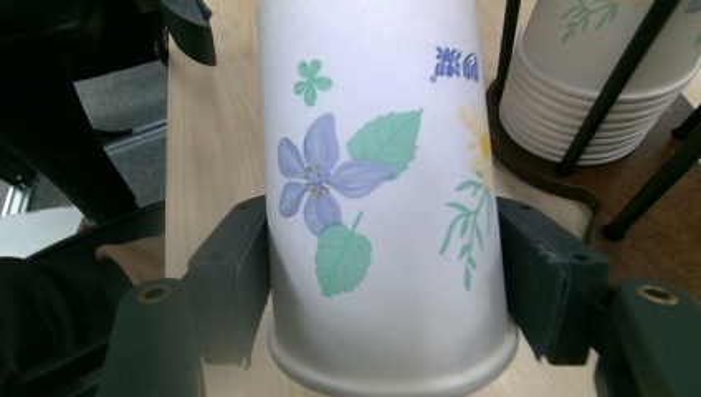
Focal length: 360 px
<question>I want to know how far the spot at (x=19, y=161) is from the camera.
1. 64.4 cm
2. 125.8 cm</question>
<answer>2</answer>
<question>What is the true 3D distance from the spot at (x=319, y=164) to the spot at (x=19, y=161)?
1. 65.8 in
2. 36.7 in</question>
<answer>1</answer>
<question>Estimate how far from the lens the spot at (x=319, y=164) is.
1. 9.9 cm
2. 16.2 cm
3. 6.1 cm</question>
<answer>3</answer>
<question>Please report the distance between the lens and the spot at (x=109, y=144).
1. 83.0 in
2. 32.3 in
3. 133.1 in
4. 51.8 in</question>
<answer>4</answer>
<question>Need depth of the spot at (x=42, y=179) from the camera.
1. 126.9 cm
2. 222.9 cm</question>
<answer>1</answer>
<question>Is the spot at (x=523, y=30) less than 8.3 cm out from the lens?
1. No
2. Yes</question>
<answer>1</answer>
